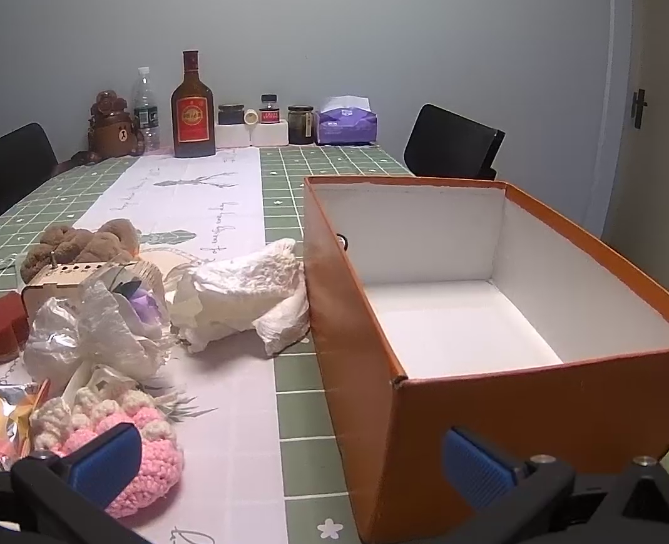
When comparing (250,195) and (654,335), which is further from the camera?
(250,195)

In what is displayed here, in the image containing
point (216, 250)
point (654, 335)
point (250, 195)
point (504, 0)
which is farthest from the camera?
point (504, 0)

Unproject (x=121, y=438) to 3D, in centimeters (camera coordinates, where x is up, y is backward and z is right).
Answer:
(-4.3, -10.8, -5.6)

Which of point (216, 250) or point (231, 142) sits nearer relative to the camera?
point (216, 250)

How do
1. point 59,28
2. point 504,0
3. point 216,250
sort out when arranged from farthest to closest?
point 504,0, point 59,28, point 216,250

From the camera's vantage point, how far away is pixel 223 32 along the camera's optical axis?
106.8 centimetres

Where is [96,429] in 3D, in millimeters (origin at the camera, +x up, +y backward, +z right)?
(-91, -238, -139)

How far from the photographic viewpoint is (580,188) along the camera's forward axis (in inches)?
56.39

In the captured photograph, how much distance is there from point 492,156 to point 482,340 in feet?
1.441

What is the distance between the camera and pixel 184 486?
24.5cm

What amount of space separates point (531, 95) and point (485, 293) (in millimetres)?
1064

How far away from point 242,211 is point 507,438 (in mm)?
557

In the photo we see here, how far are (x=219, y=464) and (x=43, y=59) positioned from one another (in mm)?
1230

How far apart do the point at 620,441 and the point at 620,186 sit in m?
2.872

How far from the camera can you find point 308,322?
0.407 m

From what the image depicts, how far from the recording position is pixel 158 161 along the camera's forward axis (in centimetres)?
100.5

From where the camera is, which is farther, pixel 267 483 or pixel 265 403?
pixel 265 403

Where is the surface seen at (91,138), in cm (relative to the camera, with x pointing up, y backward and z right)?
(34.8, -102.4, -59.4)

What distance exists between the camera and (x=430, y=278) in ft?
1.621

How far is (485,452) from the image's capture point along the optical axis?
104mm

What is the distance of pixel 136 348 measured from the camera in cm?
27.6

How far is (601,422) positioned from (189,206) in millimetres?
636

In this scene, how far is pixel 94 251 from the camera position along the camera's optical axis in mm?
389
